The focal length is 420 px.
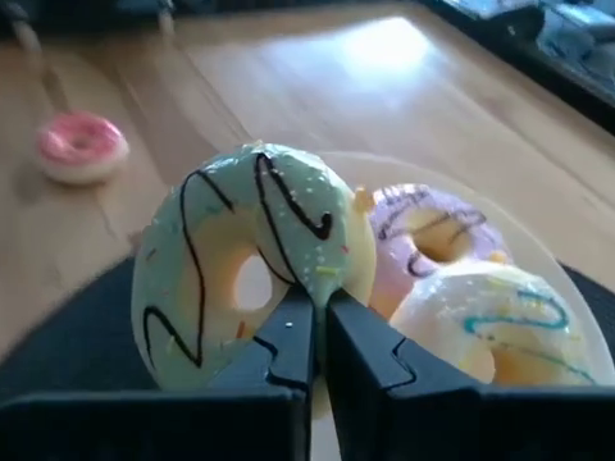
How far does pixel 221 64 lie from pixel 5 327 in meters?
0.25

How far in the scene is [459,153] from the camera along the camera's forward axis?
1.051 feet

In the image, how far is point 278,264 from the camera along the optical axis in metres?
0.11

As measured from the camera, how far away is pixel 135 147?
0.836ft

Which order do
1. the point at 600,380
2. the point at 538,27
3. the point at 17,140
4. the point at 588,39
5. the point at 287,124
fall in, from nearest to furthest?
the point at 600,380, the point at 17,140, the point at 287,124, the point at 538,27, the point at 588,39

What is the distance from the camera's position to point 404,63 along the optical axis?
1.308ft

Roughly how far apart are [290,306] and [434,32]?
1.502 feet

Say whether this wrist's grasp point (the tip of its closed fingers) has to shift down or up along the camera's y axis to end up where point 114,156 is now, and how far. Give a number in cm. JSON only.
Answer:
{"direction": "up", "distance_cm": 6.1}

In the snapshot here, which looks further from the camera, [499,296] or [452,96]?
[452,96]

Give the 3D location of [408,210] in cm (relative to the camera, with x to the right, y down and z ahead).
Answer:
(5.1, -1.0, 21.5)

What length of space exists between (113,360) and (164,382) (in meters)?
0.07

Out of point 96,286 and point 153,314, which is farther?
point 96,286

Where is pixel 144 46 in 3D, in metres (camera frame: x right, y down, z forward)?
(-0.135, -0.151, 0.332)

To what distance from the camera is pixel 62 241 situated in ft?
0.66

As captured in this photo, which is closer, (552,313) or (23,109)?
(552,313)

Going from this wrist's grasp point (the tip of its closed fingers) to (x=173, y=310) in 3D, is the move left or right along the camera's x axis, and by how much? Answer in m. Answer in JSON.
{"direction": "left", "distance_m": 0.043}

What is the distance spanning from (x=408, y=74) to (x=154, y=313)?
13.40 inches

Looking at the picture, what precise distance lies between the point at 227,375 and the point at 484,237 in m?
0.18

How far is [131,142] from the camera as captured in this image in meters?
0.26

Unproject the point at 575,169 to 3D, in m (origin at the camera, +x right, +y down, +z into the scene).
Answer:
(0.210, -0.048, 0.336)

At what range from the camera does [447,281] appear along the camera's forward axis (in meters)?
0.16

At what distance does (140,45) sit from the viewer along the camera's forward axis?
0.33 meters

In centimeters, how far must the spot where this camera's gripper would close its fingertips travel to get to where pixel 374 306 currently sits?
9.3

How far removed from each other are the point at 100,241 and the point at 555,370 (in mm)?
209

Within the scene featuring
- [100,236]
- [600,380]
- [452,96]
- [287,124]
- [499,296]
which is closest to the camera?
[499,296]

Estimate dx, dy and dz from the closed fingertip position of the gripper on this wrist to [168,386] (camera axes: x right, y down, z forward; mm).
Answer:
(-44, 27, 9)

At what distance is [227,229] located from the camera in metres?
0.12
